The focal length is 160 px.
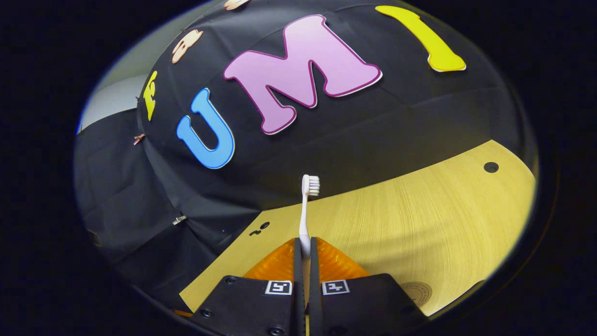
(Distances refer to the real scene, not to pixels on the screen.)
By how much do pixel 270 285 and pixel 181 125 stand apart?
738 millimetres

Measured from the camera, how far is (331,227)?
1.315 ft

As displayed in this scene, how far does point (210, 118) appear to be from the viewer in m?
0.477

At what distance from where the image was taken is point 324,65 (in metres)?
0.309

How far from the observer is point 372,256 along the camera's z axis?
0.235 metres

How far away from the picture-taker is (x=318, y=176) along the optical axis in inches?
20.56

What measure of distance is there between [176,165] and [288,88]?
2.514 ft

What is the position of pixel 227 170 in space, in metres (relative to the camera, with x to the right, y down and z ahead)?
(-0.297, 0.012, 0.604)

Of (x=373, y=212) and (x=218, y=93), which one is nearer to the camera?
(x=373, y=212)

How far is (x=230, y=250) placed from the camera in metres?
0.515

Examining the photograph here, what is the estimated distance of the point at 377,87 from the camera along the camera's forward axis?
30.3 cm

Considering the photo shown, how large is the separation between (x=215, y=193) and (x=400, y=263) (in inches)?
31.91

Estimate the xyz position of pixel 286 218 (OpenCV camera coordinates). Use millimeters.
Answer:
(-47, 221, 578)

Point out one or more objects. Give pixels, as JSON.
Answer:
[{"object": "toothbrush", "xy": [306, 211]}]

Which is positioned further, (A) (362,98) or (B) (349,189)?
(B) (349,189)

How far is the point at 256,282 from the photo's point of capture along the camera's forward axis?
6.2cm

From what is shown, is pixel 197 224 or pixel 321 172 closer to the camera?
pixel 321 172

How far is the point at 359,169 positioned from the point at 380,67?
34.6cm
